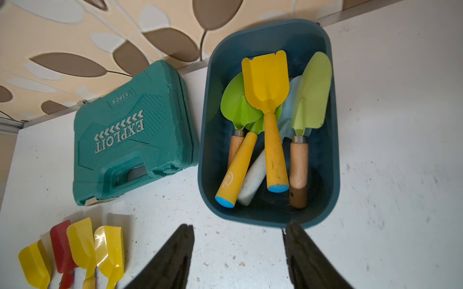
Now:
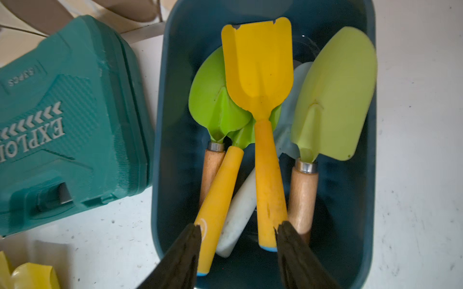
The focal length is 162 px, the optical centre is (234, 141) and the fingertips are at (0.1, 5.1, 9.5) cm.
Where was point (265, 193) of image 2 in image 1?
[270, 154]
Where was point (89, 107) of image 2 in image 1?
[160, 111]
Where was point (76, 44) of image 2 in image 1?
[154, 76]
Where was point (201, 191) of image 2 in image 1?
[229, 161]
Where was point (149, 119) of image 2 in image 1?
[193, 120]
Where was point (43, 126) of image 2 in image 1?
[131, 125]
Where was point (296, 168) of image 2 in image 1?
[292, 141]
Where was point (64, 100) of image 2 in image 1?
[145, 108]
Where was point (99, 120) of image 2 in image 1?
[166, 118]
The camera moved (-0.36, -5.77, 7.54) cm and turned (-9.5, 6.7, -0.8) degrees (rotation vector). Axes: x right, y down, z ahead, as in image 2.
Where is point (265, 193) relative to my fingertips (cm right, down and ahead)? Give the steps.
Same point in image 1: (270, 154)
Lens distortion: small
Without the rotation = (270, 154) rotated by (9.5, -6.7, 0.8) degrees = (251, 127)
Parallax in y = 127 - 193 = -66 px
Pixels from centre = 127 - 141 = -14 px
Depth = (focal length · move down - pixels from centre · move ahead) / parallax = (162 · (-5.77) - (-14) · 7.54) / (-66) = (-934.74 - (-105.56)) / (-66) = -829.18 / (-66) = 12.6 cm
Right of the camera ≈ 2.4 cm
Down from the camera ≈ 3.8 cm
Offset = (right, down, depth) - fingertips = (2.4, 3.8, 12.6) - (0.1, 5.1, 9.5) = (2.3, -1.3, 3.1) cm
Would the fingertips close on that exact spot? no
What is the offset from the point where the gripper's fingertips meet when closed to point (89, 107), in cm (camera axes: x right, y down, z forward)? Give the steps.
Same point in image 1: (160, 111)
Lens distortion: small
Without the rotation = (160, 111) rotated by (9.5, -6.7, 0.8) degrees = (132, 78)
Parallax in x = 132 - 89 = 43 px
Pixels from centre = 132 - 234 = -102 px
Depth = (focal length · move right - pixels from centre · move ahead) / parallax = (162 · (-0.36) - (-102) · 7.54) / 43 = (-58.32 - (-769.08)) / 43 = 710.76 / 43 = 16.5 cm
Right of the camera ≈ -14.9 cm
Down from the camera ≈ -3.2 cm
Offset = (right, down, depth) - fingertips = (-14.9, -3.2, 16.5) - (0.1, 5.1, 9.5) = (-15.0, -8.3, 7.0) cm
Would the fingertips close on that exact spot? no
